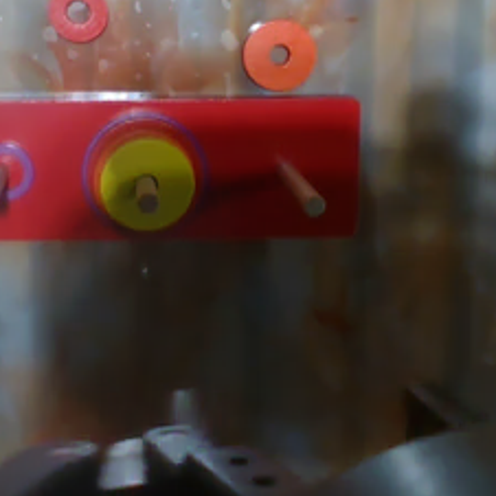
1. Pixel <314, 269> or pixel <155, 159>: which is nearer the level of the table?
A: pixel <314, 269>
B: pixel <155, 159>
A
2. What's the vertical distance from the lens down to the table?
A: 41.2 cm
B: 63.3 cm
A
